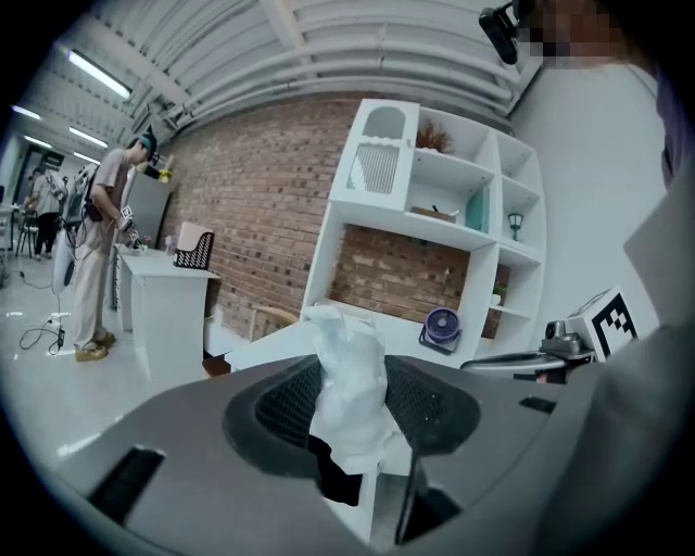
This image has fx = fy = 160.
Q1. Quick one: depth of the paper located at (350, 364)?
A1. 0.085 meters.

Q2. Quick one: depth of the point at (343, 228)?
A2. 0.933 meters.

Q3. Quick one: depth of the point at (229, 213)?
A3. 1.080 meters.

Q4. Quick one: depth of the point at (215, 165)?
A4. 1.147 meters.

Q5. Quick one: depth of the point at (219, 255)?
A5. 1.081 meters.

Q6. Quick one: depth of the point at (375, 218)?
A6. 0.707 meters.

